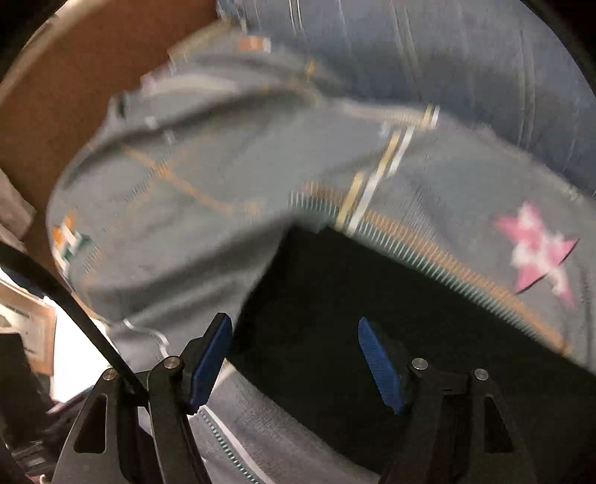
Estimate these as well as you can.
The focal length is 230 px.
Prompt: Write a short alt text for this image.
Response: Black gripper fingers with blue pads in front of rumpled grey fabric with a pink star, colored stitching and a large black area.

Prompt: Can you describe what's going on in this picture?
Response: Two black gripper fingers with blue pads reach up from the bottom of the view toward a rumpled grey fabric. The fabric has a pink and white star, orange and white stitching, and a large black area. Behind it is a blue-grey fabric with faint lines, and something brown is at the upper left.

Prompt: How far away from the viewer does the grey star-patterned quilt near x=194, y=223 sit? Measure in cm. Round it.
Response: around 21 cm

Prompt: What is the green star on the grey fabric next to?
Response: The star is pink and white rather than green, and it sits next to a line of orange stitching and a black area.

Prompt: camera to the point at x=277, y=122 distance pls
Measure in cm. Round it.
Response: around 25 cm

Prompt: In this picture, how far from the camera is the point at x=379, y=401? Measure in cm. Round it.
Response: around 11 cm

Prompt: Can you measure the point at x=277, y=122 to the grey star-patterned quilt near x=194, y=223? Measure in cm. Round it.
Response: around 16 cm

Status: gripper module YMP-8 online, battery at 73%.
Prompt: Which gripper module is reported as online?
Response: The module reported as online is YMP-8.

